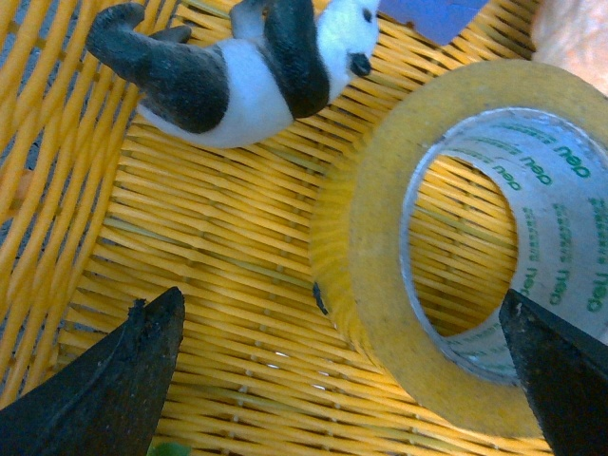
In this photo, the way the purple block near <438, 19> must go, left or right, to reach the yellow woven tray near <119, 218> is left.
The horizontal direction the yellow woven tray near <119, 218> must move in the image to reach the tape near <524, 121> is right.
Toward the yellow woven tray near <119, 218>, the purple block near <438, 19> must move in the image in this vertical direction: down.
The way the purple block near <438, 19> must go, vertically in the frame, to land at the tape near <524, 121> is down.
